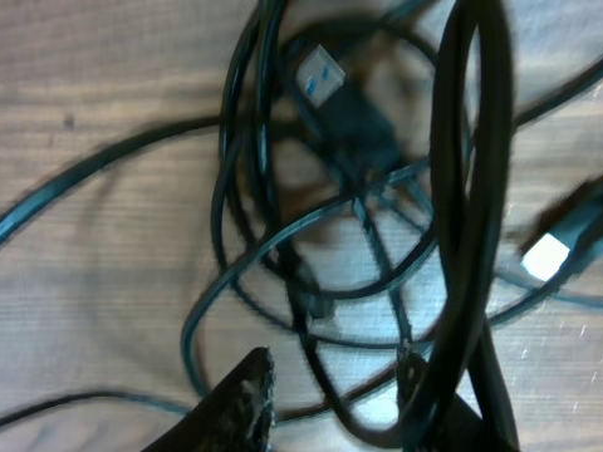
**Question:** Need depth of the spot at (148, 156) from the camera. (in inches)
**Answer:** I'd say 6.0 inches.

**Question:** Depth reading at the spot at (81, 18)? (in inches)
**Answer:** The camera is 5.4 inches from the spot at (81, 18).

**Question:** Estimate the distance that separates the spot at (535, 276) and the spot at (81, 234). (in inches)
**Answer:** I'd say 7.1 inches.

**Question:** 3.3 inches — is the spot at (535, 276) closer than that to the camera?
**Answer:** no

